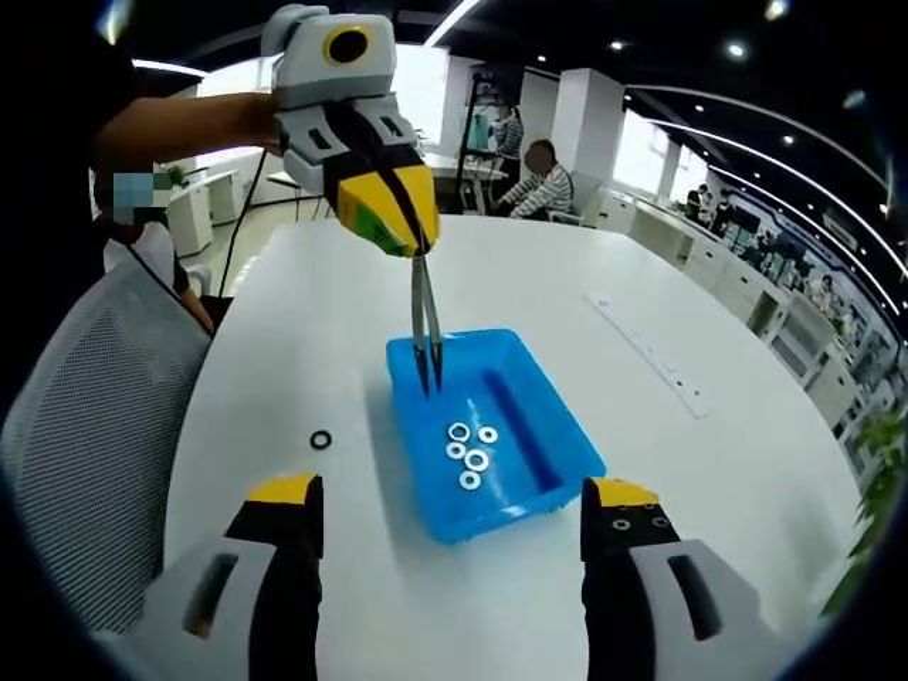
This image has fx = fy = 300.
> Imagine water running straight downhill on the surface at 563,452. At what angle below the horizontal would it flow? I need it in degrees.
83
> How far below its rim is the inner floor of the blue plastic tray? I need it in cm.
5.0
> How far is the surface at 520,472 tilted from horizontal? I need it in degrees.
0
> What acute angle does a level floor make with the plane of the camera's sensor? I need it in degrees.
52
